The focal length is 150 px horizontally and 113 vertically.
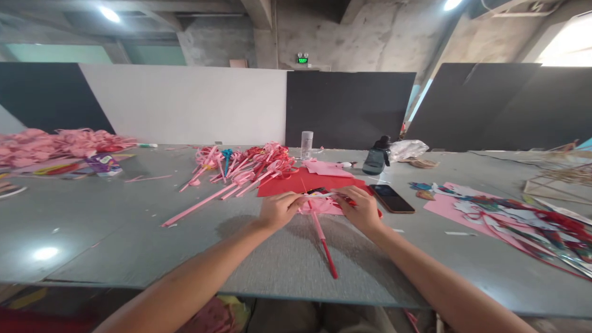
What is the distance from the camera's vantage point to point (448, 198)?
53.0cm

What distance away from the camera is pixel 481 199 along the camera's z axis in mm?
534

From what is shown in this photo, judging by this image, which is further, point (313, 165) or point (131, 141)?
point (131, 141)

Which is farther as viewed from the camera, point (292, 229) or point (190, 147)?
point (190, 147)

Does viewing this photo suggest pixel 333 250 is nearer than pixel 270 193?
Yes

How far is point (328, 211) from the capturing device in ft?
1.422

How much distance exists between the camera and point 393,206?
0.473 metres

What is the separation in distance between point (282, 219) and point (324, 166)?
1.516 ft

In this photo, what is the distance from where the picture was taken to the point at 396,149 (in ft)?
2.652

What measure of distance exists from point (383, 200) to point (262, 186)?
43.0 cm

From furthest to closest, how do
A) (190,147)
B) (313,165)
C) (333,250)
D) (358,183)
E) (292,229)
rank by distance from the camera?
(190,147) > (313,165) > (358,183) > (292,229) > (333,250)

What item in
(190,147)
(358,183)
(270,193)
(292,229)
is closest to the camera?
(292,229)

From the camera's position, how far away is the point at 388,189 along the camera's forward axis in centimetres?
56.0

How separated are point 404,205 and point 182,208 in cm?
69.6

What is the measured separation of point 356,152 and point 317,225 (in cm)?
75.6

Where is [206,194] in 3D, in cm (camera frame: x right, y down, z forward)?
(-31.3, 12.9, 52.2)

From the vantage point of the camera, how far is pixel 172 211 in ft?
1.443

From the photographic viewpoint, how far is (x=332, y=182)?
0.599 meters

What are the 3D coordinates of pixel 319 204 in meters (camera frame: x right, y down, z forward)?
(0.076, 0.161, 0.475)

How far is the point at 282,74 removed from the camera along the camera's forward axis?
2.948 ft

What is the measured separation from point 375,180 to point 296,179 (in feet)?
1.114

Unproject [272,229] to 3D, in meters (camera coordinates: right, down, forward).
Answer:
(-0.049, 0.178, 0.317)

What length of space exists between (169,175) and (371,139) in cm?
114.9
